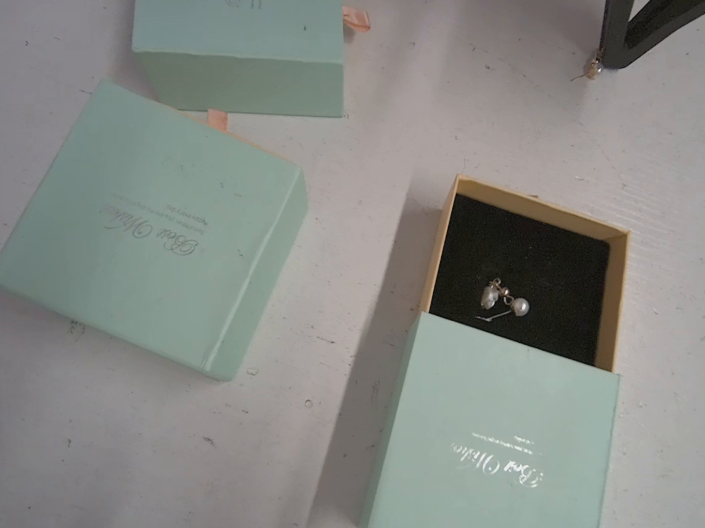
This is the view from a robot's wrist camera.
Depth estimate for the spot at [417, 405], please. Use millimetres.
About 163 millimetres from the camera.
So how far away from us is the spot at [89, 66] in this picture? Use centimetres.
That's 22.8 centimetres.
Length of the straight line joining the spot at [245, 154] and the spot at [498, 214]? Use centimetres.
Roughly 12.7 centimetres in a straight line.
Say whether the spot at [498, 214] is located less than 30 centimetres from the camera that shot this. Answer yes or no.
Yes
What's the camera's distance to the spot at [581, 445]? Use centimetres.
16.4 centimetres, roughly.
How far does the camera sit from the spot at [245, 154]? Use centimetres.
I'd say 17.4 centimetres.
